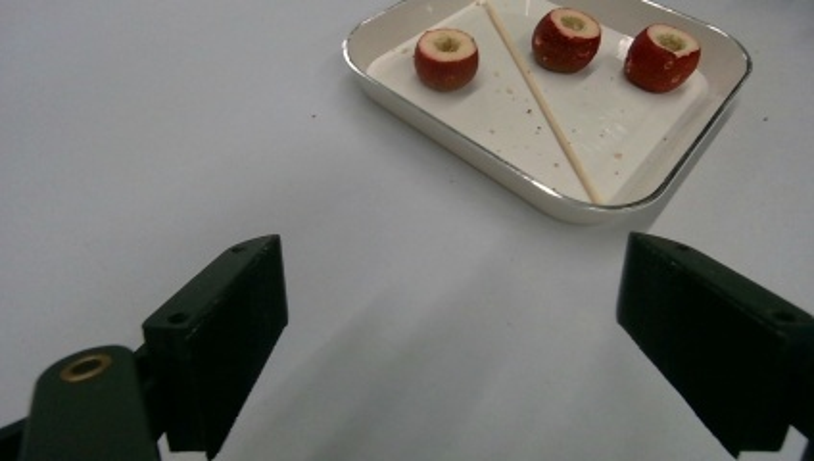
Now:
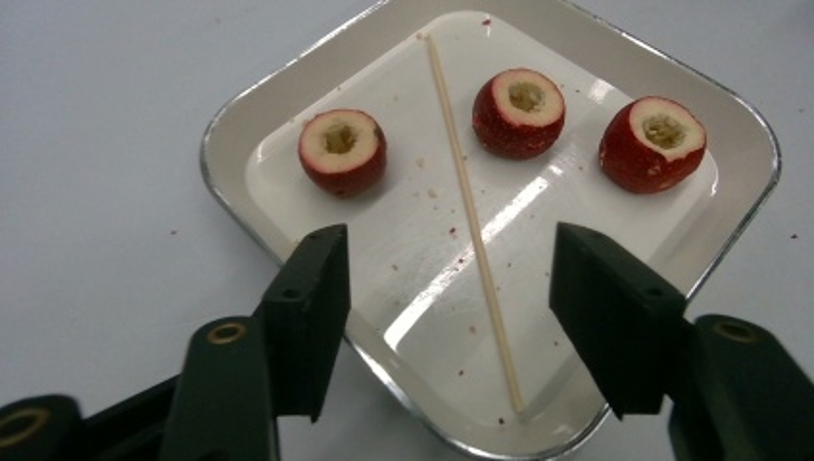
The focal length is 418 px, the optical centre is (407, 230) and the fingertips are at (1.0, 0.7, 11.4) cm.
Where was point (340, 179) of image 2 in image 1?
[449, 70]
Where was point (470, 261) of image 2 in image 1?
[545, 128]
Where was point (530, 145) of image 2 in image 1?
[579, 54]
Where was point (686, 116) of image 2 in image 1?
[684, 34]
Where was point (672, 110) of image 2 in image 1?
[675, 31]
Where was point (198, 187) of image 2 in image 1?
[328, 88]
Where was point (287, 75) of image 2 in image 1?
[396, 13]
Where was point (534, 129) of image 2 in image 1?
[583, 40]
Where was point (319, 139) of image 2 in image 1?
[432, 44]
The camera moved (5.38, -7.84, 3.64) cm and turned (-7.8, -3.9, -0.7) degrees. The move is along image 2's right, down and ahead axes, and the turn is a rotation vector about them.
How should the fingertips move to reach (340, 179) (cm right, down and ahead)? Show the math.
Same point in image 1: (449, 70)
Lens distortion: small
Corrected for the turn = (449, 70) rotated by (7.8, 3.9, 0.7) degrees = (484, -1)
Parallax in y = -1 - 179 = -180 px
Pixels from centre = -1 - 230 = -231 px
Depth = (focal length * move down - pixels from centre * move ahead) / parallax = (418 * (-7.84) - (-231) * 3.64) / (-180) = (-3277.12 - (-840.84)) / (-180) = -2436.28 / (-180) = 13.5 cm
Right of the camera = (x - centre x) * depth / focal length = (340 - 407) * 13.5 / 418 = -2.2 cm
Down from the camera = (y - centre y) * depth / focal length = (179 - 230) * 13.5 / 418 = -1.6 cm
Offset = (right, down, depth) - fingertips = (-2.2, -1.6, 13.5) - (1.0, 0.7, 11.4) = (-3.2, -2.3, 2.1) cm
Between the fingers? no
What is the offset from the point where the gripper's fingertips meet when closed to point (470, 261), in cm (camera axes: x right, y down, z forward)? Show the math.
Same point in image 1: (545, 128)
Lens distortion: small
Corrected for the turn = (545, 128) rotated by (7.8, 3.9, 0.7) degrees = (586, 64)
Parallax in y = 64 - 261 = -197 px
Pixels from centre = 64 - 230 = -166 px
Depth = (focal length * move down - pixels from centre * move ahead) / parallax = (418 * (-7.84) - (-166) * 3.64) / (-197) = (-3277.12 - (-604.24)) / (-197) = -2672.88 / (-197) = 13.6 cm
Right of the camera = (x - centre x) * depth / focal length = (470 - 407) * 13.6 / 418 = 2.0 cm
Down from the camera = (y - centre y) * depth / focal length = (261 - 230) * 13.6 / 418 = 1.0 cm
Offset = (right, down, depth) - fingertips = (2.0, 1.0, 13.6) - (1.0, 0.7, 11.4) = (1.0, 0.3, 2.2) cm
Between the fingers? no
